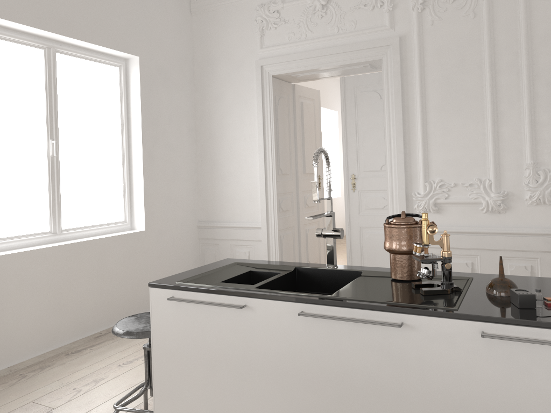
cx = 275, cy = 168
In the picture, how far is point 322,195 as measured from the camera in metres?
6.13

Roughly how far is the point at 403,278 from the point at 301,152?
12.6ft

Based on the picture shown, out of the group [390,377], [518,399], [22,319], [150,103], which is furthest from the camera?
[150,103]

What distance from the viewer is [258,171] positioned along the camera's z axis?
17.2 ft

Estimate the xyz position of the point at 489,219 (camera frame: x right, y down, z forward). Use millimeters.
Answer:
(1865, 446, 4136)

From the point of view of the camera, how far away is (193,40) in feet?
18.5

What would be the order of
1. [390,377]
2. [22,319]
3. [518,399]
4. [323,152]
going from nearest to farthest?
[518,399], [390,377], [323,152], [22,319]

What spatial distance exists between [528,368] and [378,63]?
3781 mm

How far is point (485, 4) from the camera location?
13.5ft

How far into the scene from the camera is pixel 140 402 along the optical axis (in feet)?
9.41

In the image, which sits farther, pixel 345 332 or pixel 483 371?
pixel 345 332

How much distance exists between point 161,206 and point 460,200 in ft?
9.77

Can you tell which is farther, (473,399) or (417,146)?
(417,146)

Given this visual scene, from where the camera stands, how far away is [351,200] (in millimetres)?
5319

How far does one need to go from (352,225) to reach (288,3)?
250 centimetres

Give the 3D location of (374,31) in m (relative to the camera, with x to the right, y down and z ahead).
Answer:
(0.95, -1.32, 4.59)

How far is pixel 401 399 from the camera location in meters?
1.59

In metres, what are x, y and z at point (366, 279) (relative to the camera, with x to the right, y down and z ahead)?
(0.39, 0.48, 2.04)

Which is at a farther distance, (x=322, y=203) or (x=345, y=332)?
(x=322, y=203)

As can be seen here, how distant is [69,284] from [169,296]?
238 centimetres

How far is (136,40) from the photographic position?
4.83 meters

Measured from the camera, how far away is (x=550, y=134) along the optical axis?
12.9 feet

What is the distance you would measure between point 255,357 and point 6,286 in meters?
2.56
